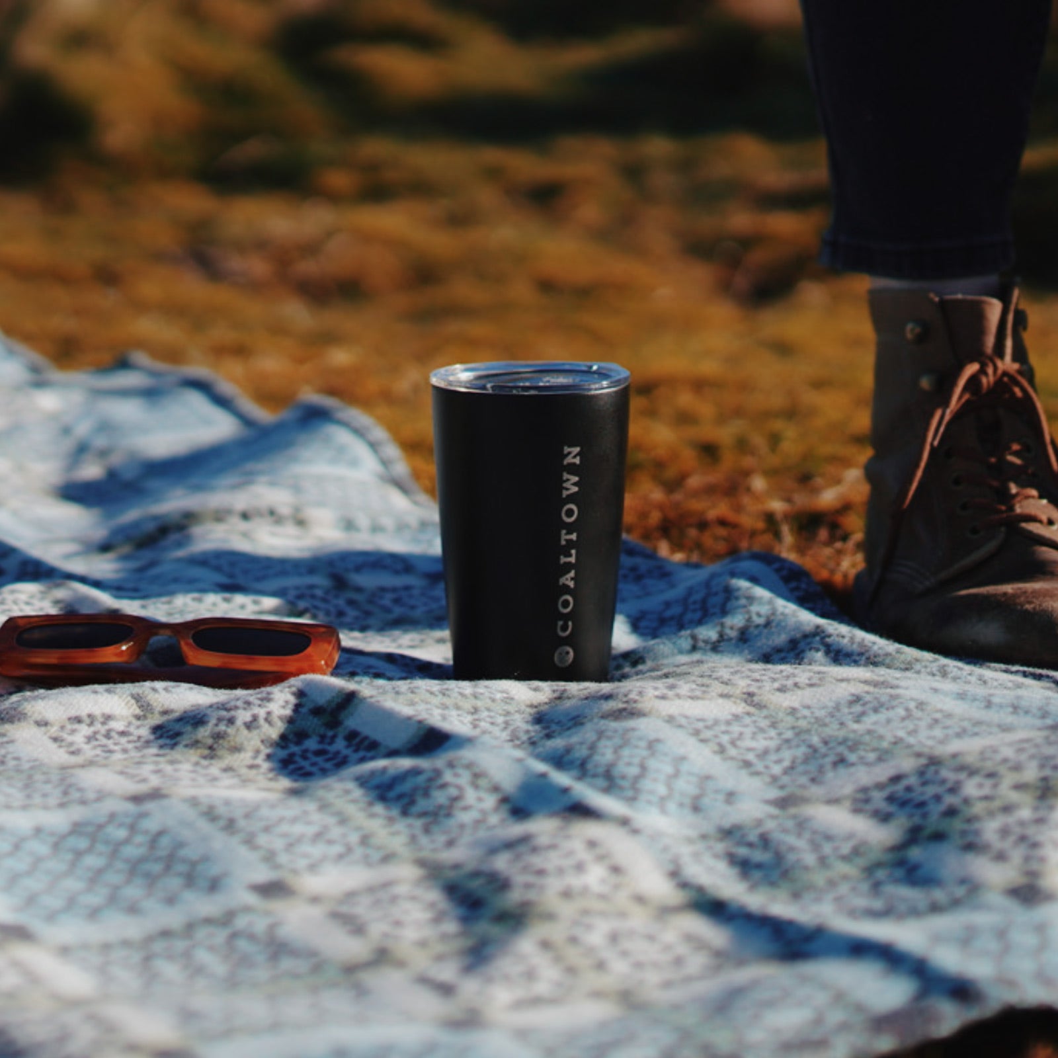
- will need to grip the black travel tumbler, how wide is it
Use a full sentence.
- The breadth of the black travel tumbler is about 8.0 cm.
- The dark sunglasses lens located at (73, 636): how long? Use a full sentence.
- From one end to the other, the dark sunglasses lens located at (73, 636) is roughly 5.4 cm.
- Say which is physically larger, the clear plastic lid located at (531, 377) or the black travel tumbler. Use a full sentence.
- Between the clear plastic lid located at (531, 377) and the black travel tumbler, the bigger item is the black travel tumbler.
